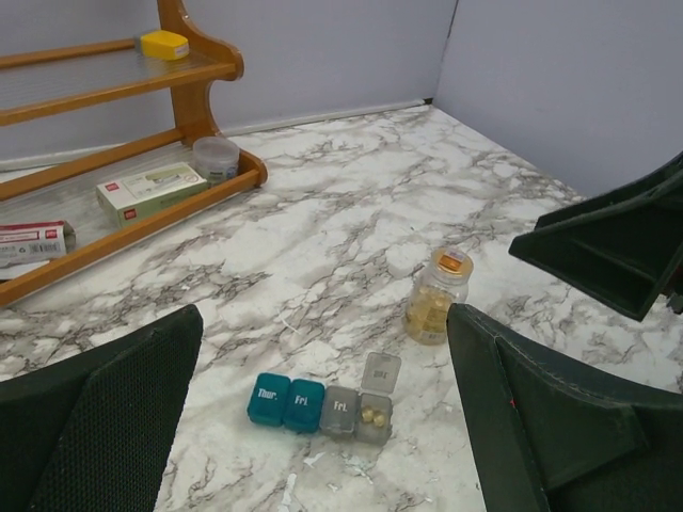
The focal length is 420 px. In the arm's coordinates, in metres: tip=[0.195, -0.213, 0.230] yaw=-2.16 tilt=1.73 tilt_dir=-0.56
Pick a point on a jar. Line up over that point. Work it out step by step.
Jar: at (442, 280)
Going straight down, the gripper lands: below the picture
Error right in the picture ≈ 0.111 m
Error up in the picture ≈ 0.170 m
Picture right, in the arm's axes = (cos(yaw), sin(yaw)) = (cos(-2.16), sin(-2.16)) = (-0.556, -0.831)
Picture up, in the arm's axes = (-sin(yaw), cos(yaw)) = (0.831, -0.556)
Move = error right · picture right + error up · picture up = 0.111 · (-0.556, -0.831) + 0.170 · (0.831, -0.556) = (0.080, -0.187) m
Target = tip + move = (0.195, -0.213) + (0.080, -0.187) = (0.275, -0.400) m
Distance to move = √(0.080² + (-0.187)²) = 0.203 m
Lined up before the move (within 0.02 m)? 0.203 ≥ 0.02, so no
